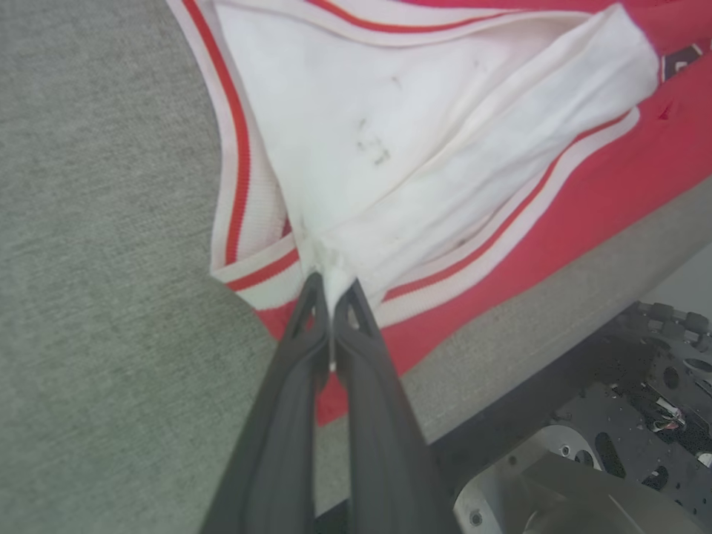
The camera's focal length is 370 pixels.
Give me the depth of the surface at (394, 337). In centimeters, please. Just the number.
12.9

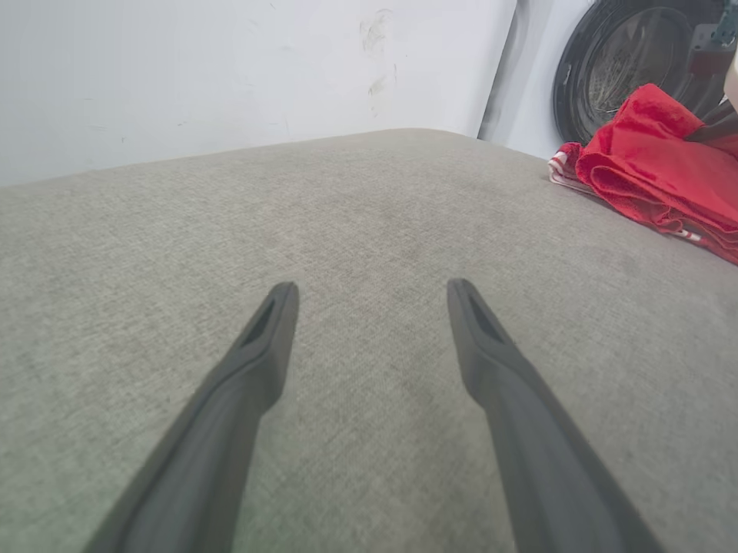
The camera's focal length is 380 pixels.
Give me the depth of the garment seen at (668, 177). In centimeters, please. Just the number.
30.1

